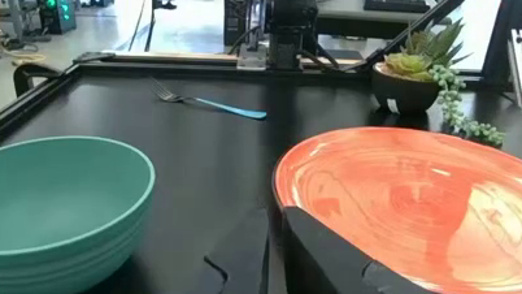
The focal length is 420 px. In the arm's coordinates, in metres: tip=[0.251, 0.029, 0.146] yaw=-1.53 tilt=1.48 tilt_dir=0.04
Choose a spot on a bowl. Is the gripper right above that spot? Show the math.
Bowl: pixel (29, 216)
Spot straight below the gripper: below the picture
Gap right in the picture ≈ -0.177 m
Gap up in the picture ≈ 0.192 m
Picture right, in the arm's axes = (cos(yaw), sin(yaw)) = (cos(-1.53), sin(-1.53)) = (0.041, -0.999)
Picture up, in the arm's axes = (-sin(yaw), cos(yaw)) = (0.999, 0.041)
Move = gap right × picture right + gap up × picture up = -0.177 × (0.041, -0.999) + 0.192 × (0.999, 0.041) = (0.185, 0.185) m
Target = tip + move = (0.251, 0.029) + (0.185, 0.185) = (0.436, 0.214) m
Length of the move = √(0.185² + 0.185²) = 0.262 m
Lined up (within 0.02 m)? 0.262 ≥ 0.02, so no
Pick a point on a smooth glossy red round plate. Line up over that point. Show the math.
Smooth glossy red round plate: pixel (464, 217)
Spot straight below the gripper: below the picture
Gap right in the picture ≈ 0.183 m
Gap up in the picture ≈ 0.208 m
Picture right, in the arm's axes = (cos(yaw), sin(yaw)) = (cos(-1.53), sin(-1.53)) = (0.041, -0.999)
Picture up, in the arm's axes = (-sin(yaw), cos(yaw)) = (0.999, 0.041)
Move = gap right × picture right + gap up × picture up = 0.183 × (0.041, -0.999) + 0.208 × (0.999, 0.041) = (0.215, -0.174) m
Target = tip + move = (0.251, 0.029) + (0.215, -0.174) = (0.466, -0.145) m
Length of the move = √(0.215² + (-0.174)²) = 0.277 m
Lined up before moving (within 0.02 m)? 0.277 ≥ 0.02, so no
